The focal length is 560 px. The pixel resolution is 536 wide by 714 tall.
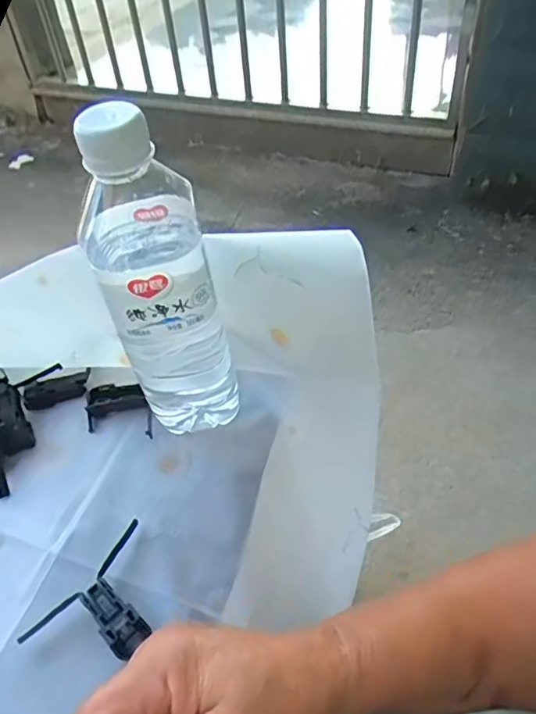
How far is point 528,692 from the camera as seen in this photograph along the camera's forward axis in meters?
0.27

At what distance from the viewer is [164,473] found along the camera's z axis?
370 millimetres

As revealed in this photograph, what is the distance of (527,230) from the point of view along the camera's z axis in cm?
137.9

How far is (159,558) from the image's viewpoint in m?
0.33

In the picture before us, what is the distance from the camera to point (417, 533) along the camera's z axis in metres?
0.86

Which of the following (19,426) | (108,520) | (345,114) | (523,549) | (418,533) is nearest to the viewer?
(523,549)

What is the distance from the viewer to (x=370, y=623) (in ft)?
0.82

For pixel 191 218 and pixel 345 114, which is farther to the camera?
pixel 345 114

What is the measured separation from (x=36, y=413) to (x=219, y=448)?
0.464 ft

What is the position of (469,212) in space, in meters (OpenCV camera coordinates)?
(0.523, -0.375, 1.466)

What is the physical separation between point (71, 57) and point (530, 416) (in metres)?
1.99

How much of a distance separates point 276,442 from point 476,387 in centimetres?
78.8

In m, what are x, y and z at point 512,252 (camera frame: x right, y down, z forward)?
(0.577, -0.246, 1.329)

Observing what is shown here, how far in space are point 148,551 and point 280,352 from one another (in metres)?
0.15

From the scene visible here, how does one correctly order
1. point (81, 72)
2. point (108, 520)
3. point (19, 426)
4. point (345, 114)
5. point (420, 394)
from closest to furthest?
point (108, 520), point (19, 426), point (420, 394), point (345, 114), point (81, 72)

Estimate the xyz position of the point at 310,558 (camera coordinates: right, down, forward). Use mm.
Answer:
(25, 120, 334)

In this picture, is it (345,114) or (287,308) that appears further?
(345,114)

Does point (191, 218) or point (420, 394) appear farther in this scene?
point (420, 394)

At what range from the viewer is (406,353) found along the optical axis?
1.16m

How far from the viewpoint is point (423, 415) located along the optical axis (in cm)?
103.4

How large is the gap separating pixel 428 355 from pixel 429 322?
0.334ft

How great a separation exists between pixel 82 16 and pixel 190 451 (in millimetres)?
1843

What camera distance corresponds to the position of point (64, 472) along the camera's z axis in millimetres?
379
